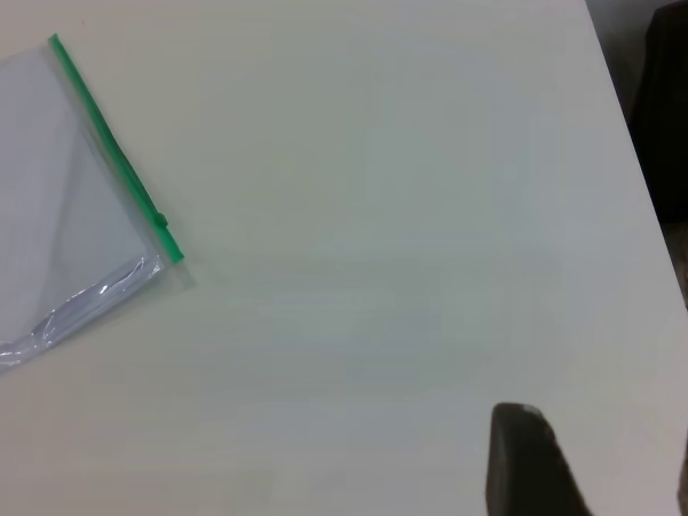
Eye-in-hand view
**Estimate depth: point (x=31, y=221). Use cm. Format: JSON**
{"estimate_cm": 57.1}

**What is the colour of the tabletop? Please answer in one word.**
White

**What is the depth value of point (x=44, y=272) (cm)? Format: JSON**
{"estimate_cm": 54.6}

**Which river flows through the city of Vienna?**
The Danube

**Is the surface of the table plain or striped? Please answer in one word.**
Plain

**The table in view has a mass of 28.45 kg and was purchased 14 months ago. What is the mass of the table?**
28.45 kg

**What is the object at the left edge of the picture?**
It is a clear plastic bag with a zip closure.

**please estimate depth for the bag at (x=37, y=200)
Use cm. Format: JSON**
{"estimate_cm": 58.2}

